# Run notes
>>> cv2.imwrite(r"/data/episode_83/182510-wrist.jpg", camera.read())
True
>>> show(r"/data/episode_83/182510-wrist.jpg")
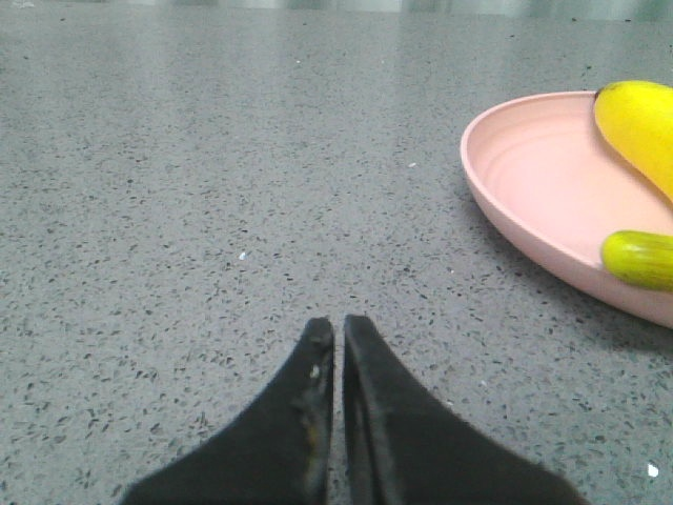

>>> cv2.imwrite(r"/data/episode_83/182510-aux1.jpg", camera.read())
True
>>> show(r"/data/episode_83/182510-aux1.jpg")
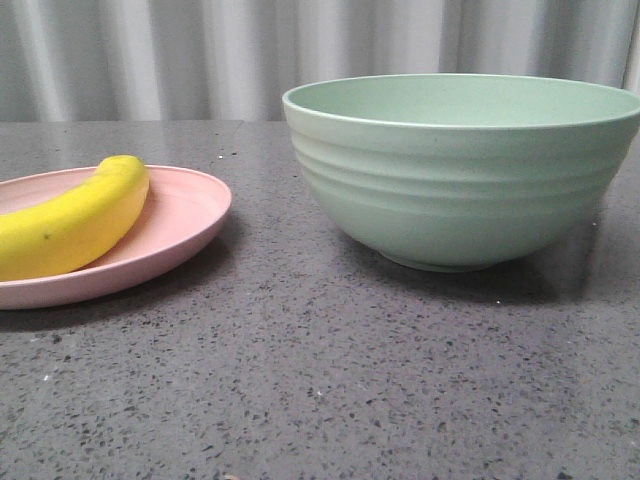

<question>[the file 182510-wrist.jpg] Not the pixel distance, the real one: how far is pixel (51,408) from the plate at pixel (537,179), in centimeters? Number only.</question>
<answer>23.9</answer>
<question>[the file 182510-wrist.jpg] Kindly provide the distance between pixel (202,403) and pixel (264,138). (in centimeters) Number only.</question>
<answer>19.5</answer>
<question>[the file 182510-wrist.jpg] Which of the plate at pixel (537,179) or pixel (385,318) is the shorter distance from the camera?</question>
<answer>pixel (385,318)</answer>
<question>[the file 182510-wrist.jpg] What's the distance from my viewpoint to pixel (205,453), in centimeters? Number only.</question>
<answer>6.2</answer>
